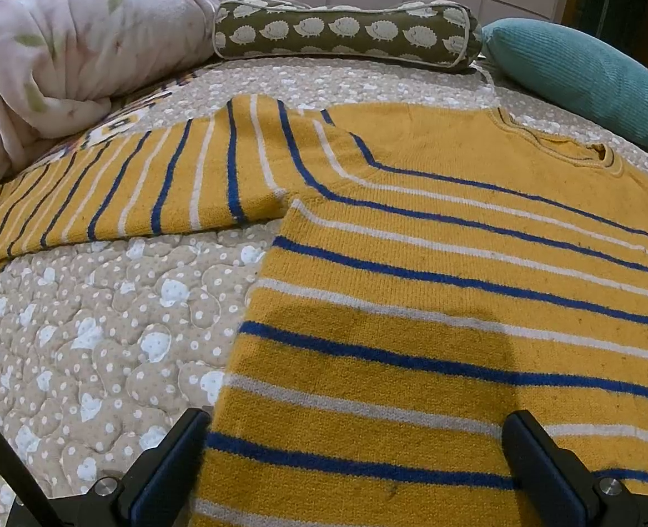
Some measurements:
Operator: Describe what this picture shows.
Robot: A mustard yellow sweater with navy and pale stripes lies on a beige quilted bed cover, with pillows behind it and two dark gripper fingers at the bottom edge.
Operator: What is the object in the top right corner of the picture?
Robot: It is a teal pillow.
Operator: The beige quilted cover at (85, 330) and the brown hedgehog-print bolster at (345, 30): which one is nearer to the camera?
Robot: beige quilted cover
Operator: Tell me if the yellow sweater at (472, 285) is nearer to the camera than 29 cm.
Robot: Yes.
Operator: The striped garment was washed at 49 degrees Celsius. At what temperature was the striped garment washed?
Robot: 49 degrees Celsius
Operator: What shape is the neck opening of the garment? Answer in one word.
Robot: Round
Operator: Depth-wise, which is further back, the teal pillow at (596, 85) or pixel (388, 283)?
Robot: teal pillow at (596, 85)
